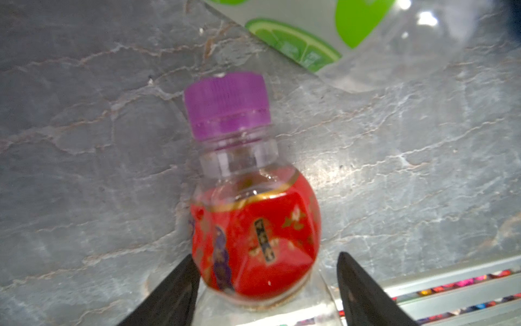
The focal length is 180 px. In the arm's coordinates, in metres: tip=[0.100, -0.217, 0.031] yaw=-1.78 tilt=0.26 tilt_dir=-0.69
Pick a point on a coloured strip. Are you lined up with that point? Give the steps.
Coloured strip: at (466, 282)
Going straight down, the gripper lands at: (257, 235)
Offset right in the image ≈ 0.176 m
Offset up in the image ≈ -0.059 m
Image right, in the arm's axes = (cos(yaw), sin(yaw)) = (cos(-1.78), sin(-1.78)) = (-0.208, -0.978)
Image up, in the arm's axes = (-sin(yaw), cos(yaw)) = (0.978, -0.208)
Move = offset right × image right + offset up × image up = 0.176 × (-0.208, -0.978) + (-0.059) × (0.978, -0.208) = (-0.094, -0.160) m
Goal = tip + move = (0.100, -0.217) + (-0.094, -0.160) = (0.006, -0.377) m
Distance to move = √((-0.094)² + (-0.160)²) = 0.186 m
Lined up (within 0.02 m)? 0.186 ≥ 0.02, so no
